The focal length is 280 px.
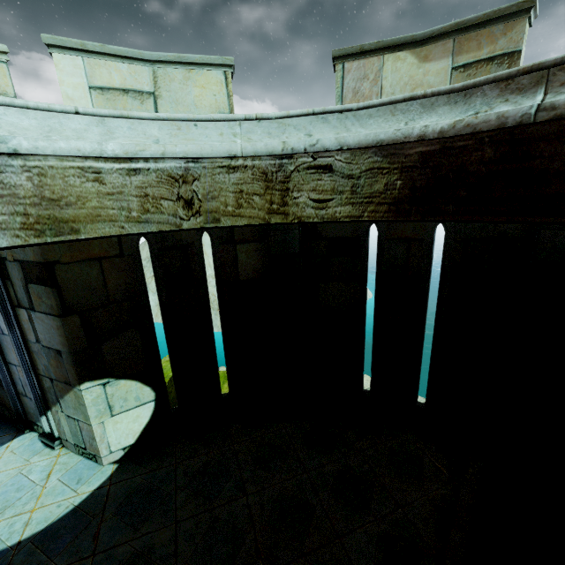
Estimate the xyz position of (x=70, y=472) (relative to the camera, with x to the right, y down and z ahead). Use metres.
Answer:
(-3.37, 3.02, 4.49)

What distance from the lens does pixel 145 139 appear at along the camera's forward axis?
1610 mm

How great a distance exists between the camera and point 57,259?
12.1 feet

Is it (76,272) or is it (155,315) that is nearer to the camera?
(76,272)

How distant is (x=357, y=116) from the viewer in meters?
1.65

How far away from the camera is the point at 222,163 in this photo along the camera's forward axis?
172cm

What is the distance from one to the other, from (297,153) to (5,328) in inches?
222

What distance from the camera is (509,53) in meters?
3.17

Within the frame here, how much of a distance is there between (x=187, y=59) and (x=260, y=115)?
9.93 feet

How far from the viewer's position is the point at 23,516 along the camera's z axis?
3.88 metres

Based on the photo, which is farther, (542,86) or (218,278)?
(218,278)

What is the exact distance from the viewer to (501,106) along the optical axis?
1281mm

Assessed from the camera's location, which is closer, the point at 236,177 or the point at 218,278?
the point at 236,177

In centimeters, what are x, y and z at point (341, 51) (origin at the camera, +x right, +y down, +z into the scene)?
(78, -309, 378)

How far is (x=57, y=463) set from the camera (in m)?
4.66

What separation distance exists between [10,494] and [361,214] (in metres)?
6.26

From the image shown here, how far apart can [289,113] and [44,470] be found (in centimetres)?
627

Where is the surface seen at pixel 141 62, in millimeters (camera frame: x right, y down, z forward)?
(-1824, -2854, 3660)

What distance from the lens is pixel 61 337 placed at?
3.95 m

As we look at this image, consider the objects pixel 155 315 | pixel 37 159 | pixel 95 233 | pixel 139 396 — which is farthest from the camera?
pixel 155 315

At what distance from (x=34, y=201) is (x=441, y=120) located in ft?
6.75

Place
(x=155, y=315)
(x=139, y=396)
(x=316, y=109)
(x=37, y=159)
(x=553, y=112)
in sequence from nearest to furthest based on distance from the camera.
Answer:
(x=553, y=112)
(x=37, y=159)
(x=316, y=109)
(x=139, y=396)
(x=155, y=315)

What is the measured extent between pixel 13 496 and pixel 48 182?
5373 mm
